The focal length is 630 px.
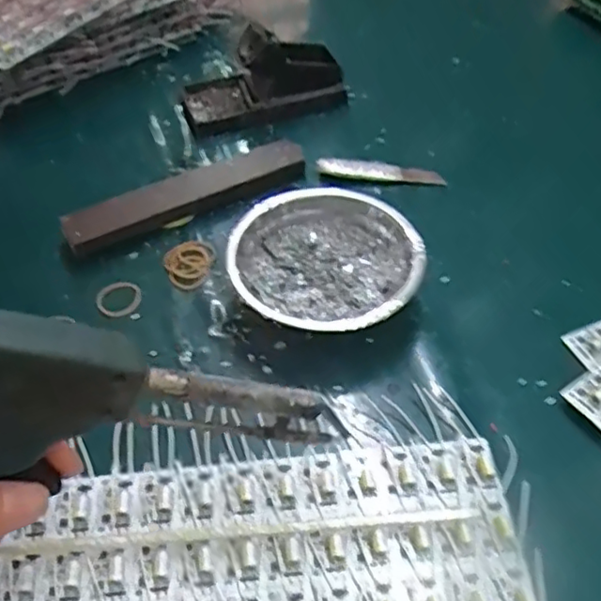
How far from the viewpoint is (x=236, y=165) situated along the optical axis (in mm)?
501

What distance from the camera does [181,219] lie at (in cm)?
49.0

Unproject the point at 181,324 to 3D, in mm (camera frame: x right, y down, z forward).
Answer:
(-82, 17, 437)

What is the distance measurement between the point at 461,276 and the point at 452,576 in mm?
206

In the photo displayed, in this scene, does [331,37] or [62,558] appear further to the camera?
[331,37]

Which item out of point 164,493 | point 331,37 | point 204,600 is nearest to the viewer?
point 204,600

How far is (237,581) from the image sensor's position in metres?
0.321

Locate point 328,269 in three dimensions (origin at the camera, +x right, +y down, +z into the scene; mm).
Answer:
(20, -22, 448)

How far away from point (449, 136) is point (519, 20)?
206 mm

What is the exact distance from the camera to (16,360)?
0.214m

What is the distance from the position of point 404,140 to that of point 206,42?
0.241m

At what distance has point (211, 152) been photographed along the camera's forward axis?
0.552m

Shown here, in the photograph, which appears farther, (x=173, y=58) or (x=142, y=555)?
(x=173, y=58)

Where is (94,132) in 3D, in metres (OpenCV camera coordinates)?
(-0.221, -0.179, 0.675)

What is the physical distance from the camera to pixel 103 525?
0.339 m

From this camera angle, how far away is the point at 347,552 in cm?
32.7

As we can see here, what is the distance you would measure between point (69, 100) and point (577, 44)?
51.9 centimetres

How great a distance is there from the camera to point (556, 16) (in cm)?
66.4

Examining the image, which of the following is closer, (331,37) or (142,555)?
(142,555)

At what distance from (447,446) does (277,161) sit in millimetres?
268

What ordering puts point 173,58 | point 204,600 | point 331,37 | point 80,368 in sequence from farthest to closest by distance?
point 331,37 > point 173,58 > point 204,600 > point 80,368

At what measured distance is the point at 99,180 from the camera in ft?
2.551

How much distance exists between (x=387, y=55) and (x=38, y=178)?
0.895 meters
